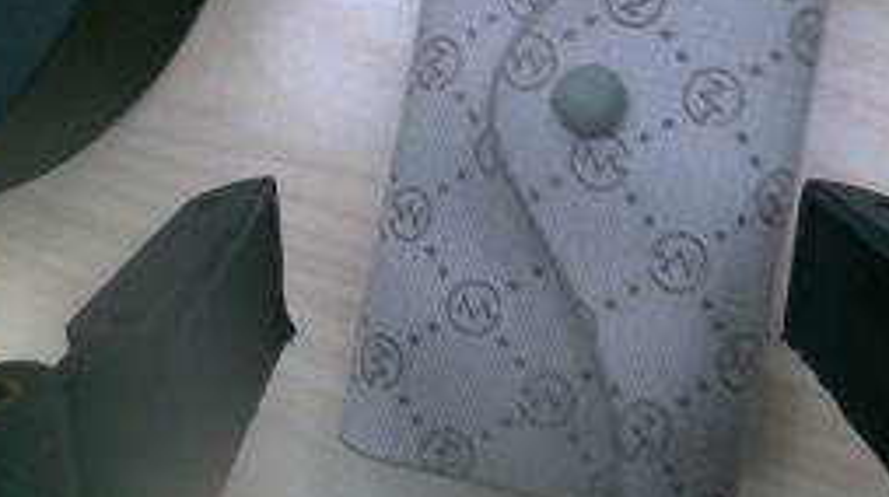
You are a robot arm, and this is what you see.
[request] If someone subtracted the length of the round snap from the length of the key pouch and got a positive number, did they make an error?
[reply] No.
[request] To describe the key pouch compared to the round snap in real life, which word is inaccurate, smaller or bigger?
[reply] Smaller.
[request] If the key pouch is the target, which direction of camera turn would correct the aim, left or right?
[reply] Right.
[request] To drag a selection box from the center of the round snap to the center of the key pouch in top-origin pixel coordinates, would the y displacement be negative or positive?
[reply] Positive.
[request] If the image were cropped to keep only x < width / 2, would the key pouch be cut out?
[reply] Yes.
